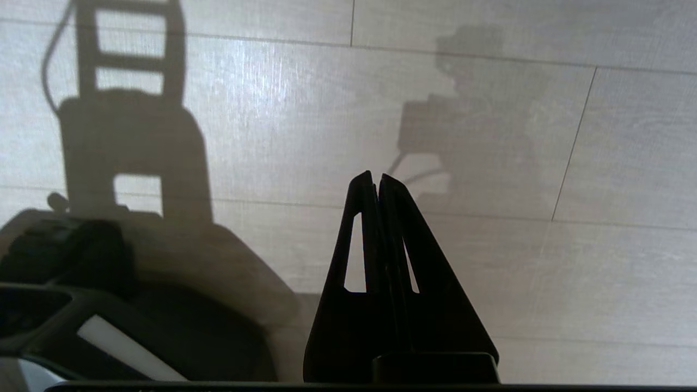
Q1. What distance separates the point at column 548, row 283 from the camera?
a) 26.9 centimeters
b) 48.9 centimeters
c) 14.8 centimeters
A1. b

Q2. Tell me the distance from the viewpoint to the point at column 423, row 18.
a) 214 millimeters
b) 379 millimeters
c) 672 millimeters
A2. b

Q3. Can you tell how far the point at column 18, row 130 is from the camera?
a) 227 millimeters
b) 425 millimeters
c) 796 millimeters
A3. b

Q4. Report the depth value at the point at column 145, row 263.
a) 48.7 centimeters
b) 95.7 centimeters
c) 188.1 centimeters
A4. a

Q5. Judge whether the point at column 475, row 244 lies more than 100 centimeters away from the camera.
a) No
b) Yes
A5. a

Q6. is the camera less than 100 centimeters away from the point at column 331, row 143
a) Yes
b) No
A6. a

